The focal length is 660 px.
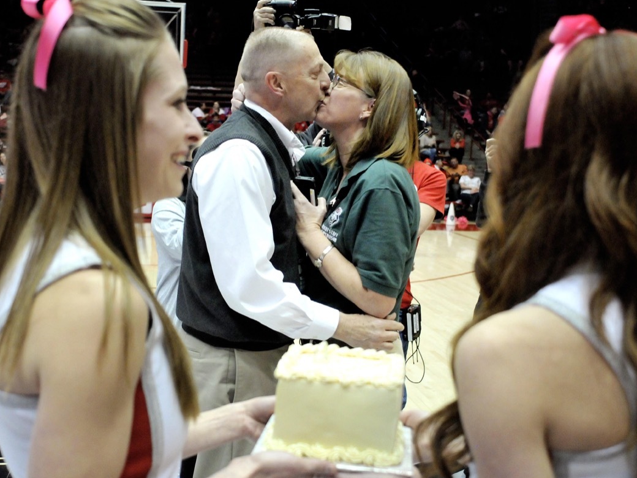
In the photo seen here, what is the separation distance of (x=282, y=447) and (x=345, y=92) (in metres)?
1.42

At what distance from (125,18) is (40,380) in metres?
0.56

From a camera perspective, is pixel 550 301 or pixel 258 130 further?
pixel 258 130

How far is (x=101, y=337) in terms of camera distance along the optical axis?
88 cm

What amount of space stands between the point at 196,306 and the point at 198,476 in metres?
0.55

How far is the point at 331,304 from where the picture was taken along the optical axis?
2.33 meters

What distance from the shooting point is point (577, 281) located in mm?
962

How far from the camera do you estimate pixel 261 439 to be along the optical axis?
55.6 inches

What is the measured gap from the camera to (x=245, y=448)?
2094mm

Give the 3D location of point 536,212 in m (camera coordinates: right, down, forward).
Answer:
(0.32, -0.04, 0.98)

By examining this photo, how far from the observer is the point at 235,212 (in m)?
1.93

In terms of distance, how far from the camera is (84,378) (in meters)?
0.88

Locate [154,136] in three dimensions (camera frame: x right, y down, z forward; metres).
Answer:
(-0.26, -0.17, 1.06)

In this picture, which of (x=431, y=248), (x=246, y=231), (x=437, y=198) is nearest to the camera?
(x=246, y=231)

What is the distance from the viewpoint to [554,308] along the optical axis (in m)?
0.93

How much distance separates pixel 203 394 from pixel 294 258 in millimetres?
532

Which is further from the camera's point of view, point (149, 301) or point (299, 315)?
point (299, 315)

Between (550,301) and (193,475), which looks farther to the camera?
(193,475)

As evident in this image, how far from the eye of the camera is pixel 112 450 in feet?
3.06

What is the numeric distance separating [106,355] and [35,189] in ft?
1.02

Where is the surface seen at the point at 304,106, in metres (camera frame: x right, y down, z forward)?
(-0.05, -0.45, 2.25)

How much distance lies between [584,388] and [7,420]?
0.82m

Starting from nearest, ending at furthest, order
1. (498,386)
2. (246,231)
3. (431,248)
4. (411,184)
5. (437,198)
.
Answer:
(498,386) → (246,231) → (411,184) → (437,198) → (431,248)
